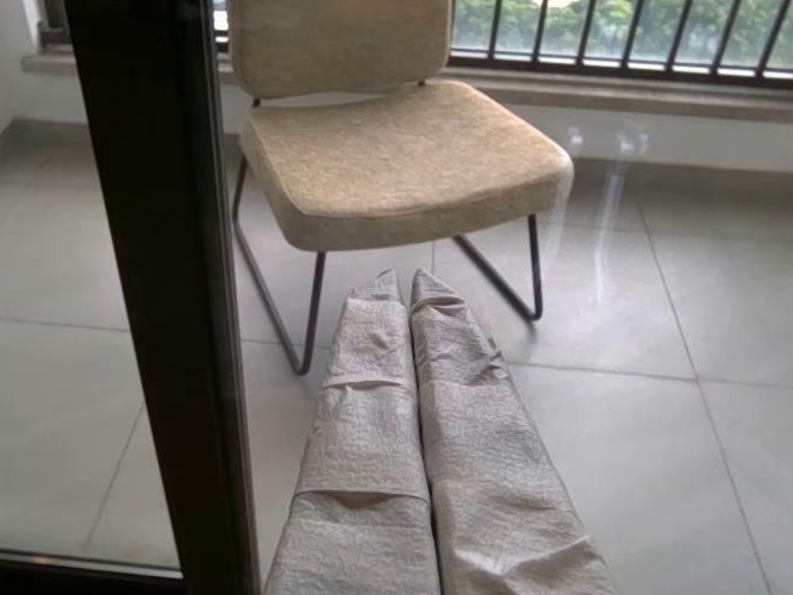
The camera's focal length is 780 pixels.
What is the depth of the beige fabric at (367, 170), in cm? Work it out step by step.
Actual span: about 62.8 cm
Edge pixels: (264, 186), (554, 143)
Span in pixels = sqrt((554 - 264)^2 + (186 - 143)^2) = 293 px
Distance = focal length * actual span / span in pixels = 780 * 62.8 / 293 = 167.2 cm
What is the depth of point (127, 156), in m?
0.689
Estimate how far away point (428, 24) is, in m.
1.824
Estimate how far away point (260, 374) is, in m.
1.597
